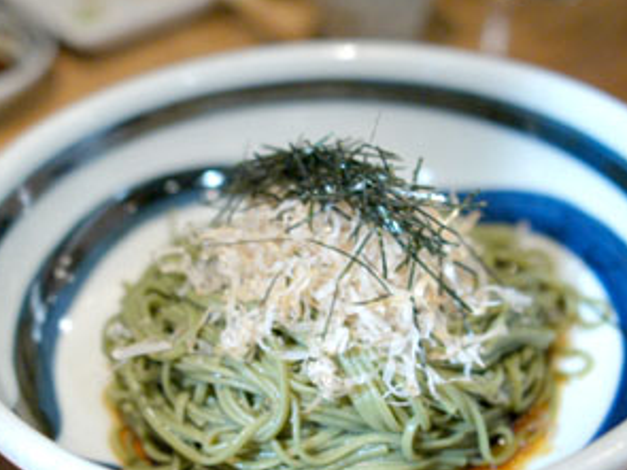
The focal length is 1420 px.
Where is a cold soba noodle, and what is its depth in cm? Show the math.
Position in the image: (334, 341)
Edges: (113, 366), (577, 311)
Span in the image = √((577 − 113)² + (366 − 311)²) = 467 px
Actual span ≈ 12.2 cm
Distance from the camera = focal length × actual span / span in the image = 1420 × 12.2 / 467 = 37.1 cm
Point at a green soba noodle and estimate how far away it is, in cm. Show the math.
Position in the image: (326, 426)
Edges: (117, 409), (555, 375)
Span in the image = √((555 − 117)² + (409 − 375)²) = 439 px
Actual span ≈ 11.5 cm
Distance from the camera = focal length × actual span / span in the image = 1420 × 11.5 / 439 = 37.2 cm
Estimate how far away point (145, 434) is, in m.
0.381
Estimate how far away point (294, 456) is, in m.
0.368
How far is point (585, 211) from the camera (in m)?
0.410
